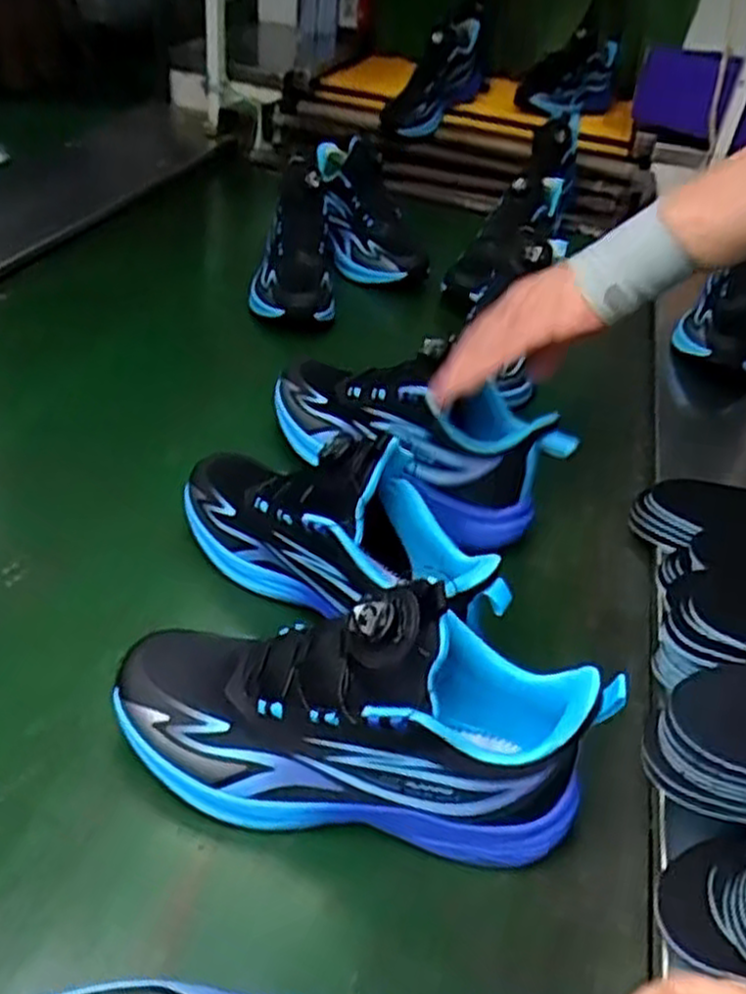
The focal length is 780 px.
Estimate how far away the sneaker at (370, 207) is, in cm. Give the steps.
Edges: (356, 136), (384, 287)
Physical size across the line of sight ≈ 21.0 cm
Size in pixels = √((384 - 356)² + (287 - 136)²) = 154 px
Distance = focal length × physical size / size in pixels = 780 × 21.0 / 154 = 106.4 cm
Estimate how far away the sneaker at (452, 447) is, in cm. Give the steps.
Edges: (279, 375), (533, 516)
Physical size across the line of sight ≈ 24.9 cm
Size in pixels = √((533 - 279)² + (516 - 375)²) = 291 px
Distance = focal length × physical size / size in pixels = 780 × 24.9 / 291 = 66.7 cm
